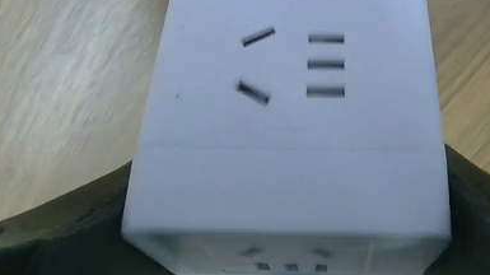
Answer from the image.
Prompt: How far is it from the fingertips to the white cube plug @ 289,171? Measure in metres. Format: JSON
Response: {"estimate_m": 0.057}

